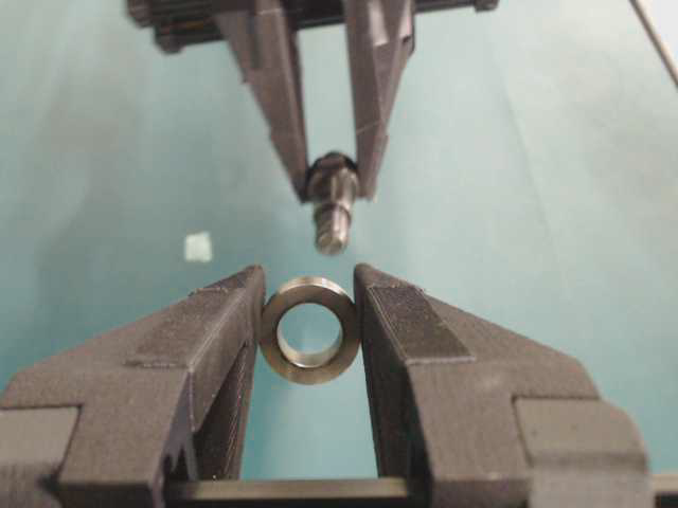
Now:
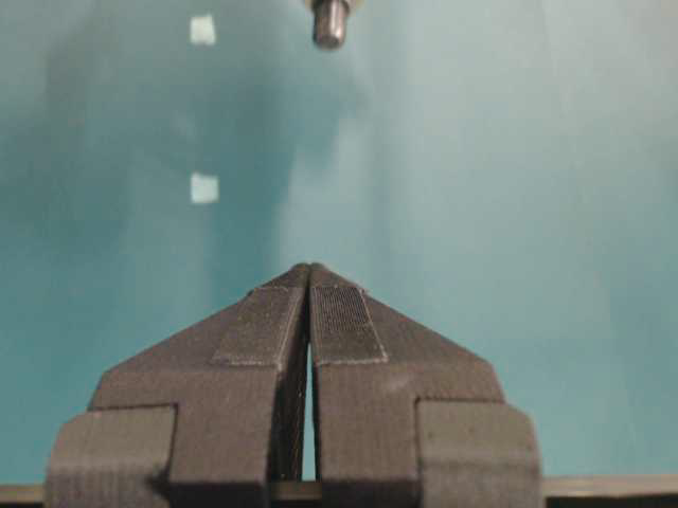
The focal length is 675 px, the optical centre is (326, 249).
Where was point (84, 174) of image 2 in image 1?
hidden
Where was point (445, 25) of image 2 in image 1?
[438, 252]
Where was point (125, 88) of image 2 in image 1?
[98, 328]
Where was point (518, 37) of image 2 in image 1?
[514, 262]
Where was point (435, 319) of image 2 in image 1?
out of view
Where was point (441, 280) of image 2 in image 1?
out of view
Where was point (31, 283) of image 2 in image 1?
out of view
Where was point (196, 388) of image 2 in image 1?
on the gripper
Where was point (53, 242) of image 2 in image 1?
out of view
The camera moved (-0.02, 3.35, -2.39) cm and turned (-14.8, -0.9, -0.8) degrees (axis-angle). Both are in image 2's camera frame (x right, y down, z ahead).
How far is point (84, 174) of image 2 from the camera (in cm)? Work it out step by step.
Same point in image 1: hidden, so can't triangulate
Estimated depth ~ 30.4 cm
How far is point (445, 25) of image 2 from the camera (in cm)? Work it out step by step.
Same point in image 1: (438, 252)
Lens distortion: small
Without the rotation = (438, 252) rotated by (14.8, 0.9, 0.8) degrees = (454, 75)
Parallax in y = 75 - 25 = 50 px
Pixels from centre = 75 - 249 = -174 px
Depth = (focal length * move down - pixels from centre * move ahead) / parallax = (675 * 3.35 - (-174) * (-2.39)) / 50 = (2261.25 - 415.86) / 50 = 1845.39 / 50 = 36.9 cm
